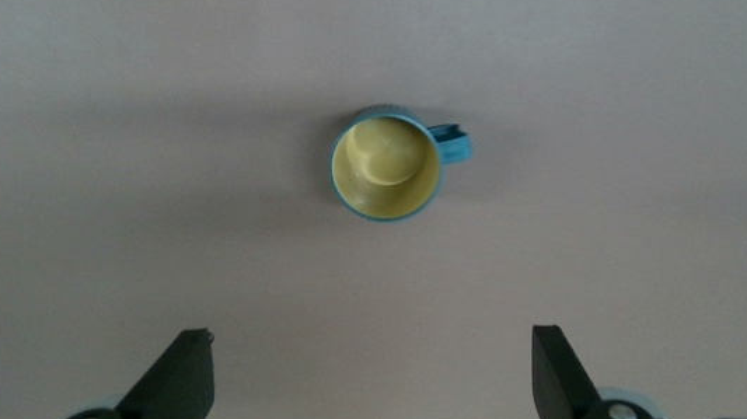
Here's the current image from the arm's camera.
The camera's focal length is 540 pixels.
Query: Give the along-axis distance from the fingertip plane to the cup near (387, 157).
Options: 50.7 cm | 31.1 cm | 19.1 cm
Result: 31.1 cm
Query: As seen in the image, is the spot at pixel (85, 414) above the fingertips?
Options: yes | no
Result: no
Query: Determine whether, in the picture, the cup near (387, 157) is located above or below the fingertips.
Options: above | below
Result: above
